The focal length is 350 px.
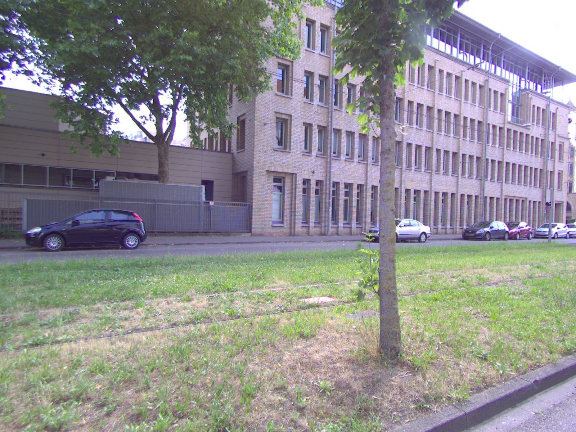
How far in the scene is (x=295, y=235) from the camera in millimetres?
21235

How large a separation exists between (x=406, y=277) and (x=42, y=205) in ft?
51.9

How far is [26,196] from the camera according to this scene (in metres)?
15.4

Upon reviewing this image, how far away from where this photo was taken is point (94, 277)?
666cm

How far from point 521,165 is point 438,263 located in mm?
36514

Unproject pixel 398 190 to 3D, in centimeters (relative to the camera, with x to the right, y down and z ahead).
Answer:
(872, -194, 2824)

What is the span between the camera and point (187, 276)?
725cm

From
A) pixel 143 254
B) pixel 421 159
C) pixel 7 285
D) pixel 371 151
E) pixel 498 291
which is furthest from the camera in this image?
pixel 421 159

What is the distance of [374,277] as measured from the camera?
7963mm

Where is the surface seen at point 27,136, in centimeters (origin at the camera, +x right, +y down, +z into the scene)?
(-1322, -387, 1774)

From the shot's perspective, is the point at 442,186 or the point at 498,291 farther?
the point at 442,186

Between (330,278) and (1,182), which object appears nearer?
(330,278)

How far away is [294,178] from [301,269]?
14.9 m

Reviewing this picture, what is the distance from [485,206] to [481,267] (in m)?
28.9

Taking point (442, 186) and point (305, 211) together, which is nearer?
point (305, 211)

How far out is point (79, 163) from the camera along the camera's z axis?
62.3 feet

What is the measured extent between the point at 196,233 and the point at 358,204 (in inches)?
497

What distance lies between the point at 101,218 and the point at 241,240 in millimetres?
6766

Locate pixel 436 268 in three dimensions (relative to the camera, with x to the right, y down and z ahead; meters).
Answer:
(4.07, 1.37, 9.80)

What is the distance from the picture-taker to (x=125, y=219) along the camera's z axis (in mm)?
13312

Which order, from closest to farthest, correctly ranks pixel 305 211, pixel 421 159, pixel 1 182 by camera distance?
pixel 1 182, pixel 305 211, pixel 421 159

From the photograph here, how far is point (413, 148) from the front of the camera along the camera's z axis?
1189 inches

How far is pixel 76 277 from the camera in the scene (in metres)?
6.93
